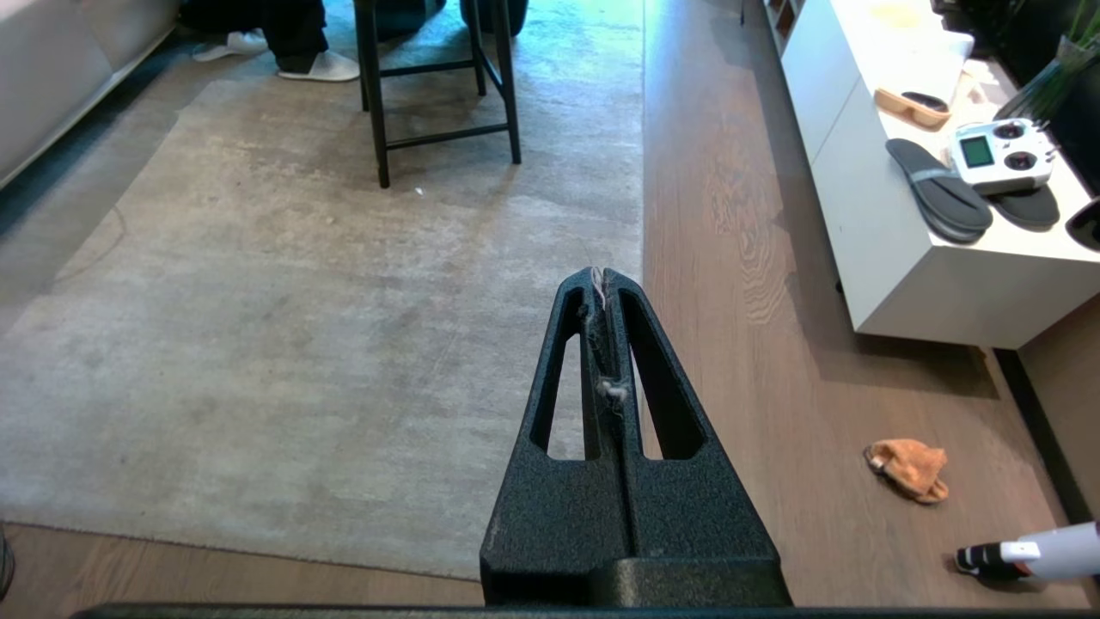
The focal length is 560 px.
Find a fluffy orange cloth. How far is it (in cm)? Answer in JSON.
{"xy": [903, 458], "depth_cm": 116.2}
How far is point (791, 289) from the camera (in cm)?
149.5
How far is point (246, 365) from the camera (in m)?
1.26
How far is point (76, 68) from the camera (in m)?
1.51
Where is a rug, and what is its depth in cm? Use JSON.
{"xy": [269, 355], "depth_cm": 127.7}
